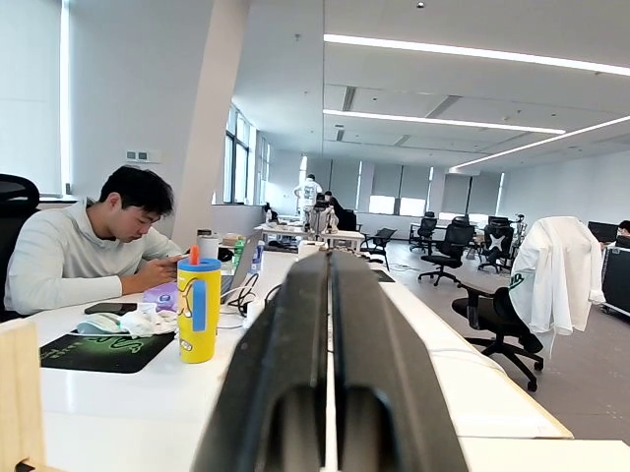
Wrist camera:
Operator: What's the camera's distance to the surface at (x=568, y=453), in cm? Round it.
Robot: 45
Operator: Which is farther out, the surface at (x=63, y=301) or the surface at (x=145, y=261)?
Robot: surface at (x=145, y=261)
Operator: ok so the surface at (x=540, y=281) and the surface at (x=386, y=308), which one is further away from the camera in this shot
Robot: surface at (x=540, y=281)
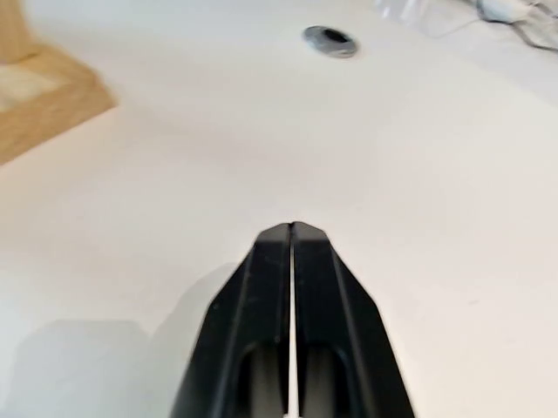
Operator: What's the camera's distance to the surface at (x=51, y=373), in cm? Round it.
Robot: 10
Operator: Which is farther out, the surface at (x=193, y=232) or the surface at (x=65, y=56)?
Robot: surface at (x=65, y=56)
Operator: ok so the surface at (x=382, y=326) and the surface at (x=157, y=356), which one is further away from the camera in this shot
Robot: surface at (x=157, y=356)
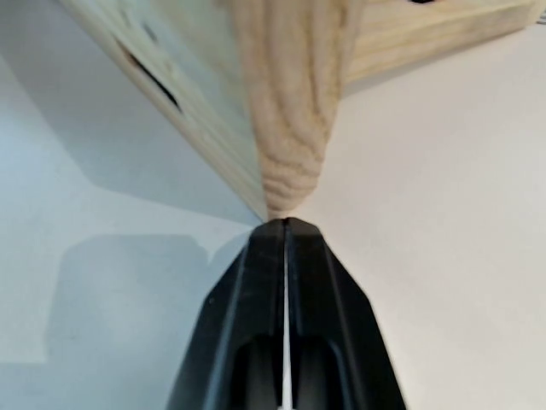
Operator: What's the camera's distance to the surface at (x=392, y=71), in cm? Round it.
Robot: 16
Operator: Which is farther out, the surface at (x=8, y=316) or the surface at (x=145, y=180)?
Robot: surface at (x=145, y=180)
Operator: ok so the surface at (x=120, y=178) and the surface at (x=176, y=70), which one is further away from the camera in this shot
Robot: surface at (x=120, y=178)
